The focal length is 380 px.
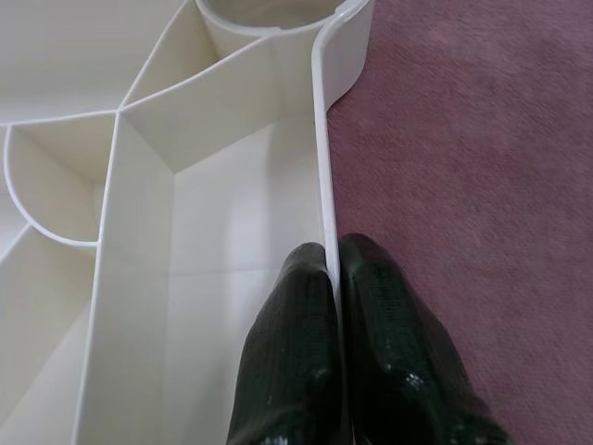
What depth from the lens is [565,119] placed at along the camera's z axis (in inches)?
5.57

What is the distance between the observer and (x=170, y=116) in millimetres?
143

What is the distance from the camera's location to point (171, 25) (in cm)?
15.8

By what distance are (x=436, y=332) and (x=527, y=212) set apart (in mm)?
92

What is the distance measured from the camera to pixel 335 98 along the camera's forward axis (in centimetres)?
15.7

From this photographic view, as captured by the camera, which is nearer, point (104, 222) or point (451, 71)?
point (104, 222)

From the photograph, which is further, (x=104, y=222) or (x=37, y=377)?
(x=37, y=377)

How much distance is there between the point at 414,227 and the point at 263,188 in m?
0.059

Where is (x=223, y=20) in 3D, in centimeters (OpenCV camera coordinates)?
(-3.1, -7.9, 15.0)

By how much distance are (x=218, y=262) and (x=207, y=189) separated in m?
0.032

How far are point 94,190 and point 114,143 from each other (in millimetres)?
43

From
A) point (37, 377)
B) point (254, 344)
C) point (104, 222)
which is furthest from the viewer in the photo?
point (37, 377)

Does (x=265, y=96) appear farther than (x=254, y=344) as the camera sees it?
Yes

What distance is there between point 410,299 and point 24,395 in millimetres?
153

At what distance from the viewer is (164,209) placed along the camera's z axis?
0.485 feet

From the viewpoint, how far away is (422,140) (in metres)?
0.147

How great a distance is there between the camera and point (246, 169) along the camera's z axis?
6.03 inches

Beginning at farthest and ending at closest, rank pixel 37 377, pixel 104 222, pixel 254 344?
pixel 37 377
pixel 104 222
pixel 254 344

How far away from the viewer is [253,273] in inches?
5.42

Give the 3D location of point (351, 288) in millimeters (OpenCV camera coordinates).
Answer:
(9, 13, 70)

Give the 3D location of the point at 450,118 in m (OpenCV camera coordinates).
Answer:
(0.059, -0.040, 0.149)

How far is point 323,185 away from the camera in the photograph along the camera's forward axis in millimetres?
96
